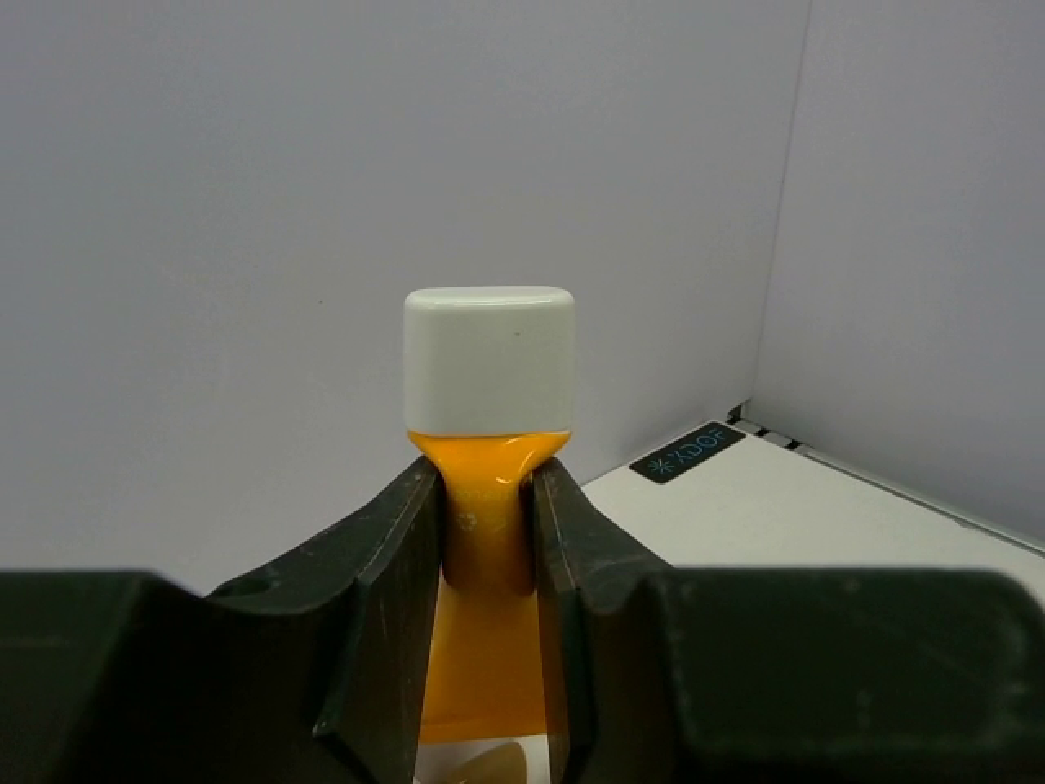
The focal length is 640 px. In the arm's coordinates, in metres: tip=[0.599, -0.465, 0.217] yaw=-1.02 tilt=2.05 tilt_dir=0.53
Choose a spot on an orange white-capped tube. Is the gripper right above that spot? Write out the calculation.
Orange white-capped tube: at (489, 392)
Where the gripper would land: (487, 470)
Offset right in the image ≈ 0.002 m
Offset up in the image ≈ -0.008 m, ignoring height (the point only appears above the landing spot because of the viewpoint)
Image right, in the arm's axes = (cos(yaw), sin(yaw)) = (cos(-1.02), sin(-1.02)) = (0.523, -0.852)
Image up, in the arm's axes = (-sin(yaw), cos(yaw)) = (0.852, 0.523)
Move = offset right · image right + offset up · image up = 0.002 · (0.523, -0.852) + (-0.008) · (0.852, 0.523) = (-0.006, -0.006) m
Target = tip + move = (0.599, -0.465) + (-0.006, -0.006) = (0.593, -0.471) m
Length of the move = √((-0.006)² + (-0.006)²) = 0.008 m
Lined up (within 0.02 m)? 0.008 < 0.02, so yes
